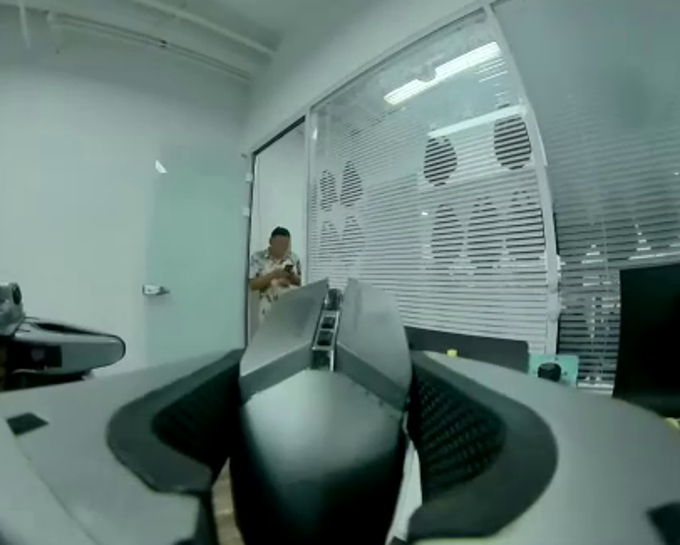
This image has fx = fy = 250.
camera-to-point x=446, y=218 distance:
96.9 centimetres.
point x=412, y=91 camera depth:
100.8 centimetres.
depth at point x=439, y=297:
100.2 centimetres.
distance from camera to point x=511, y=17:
60.5 centimetres.
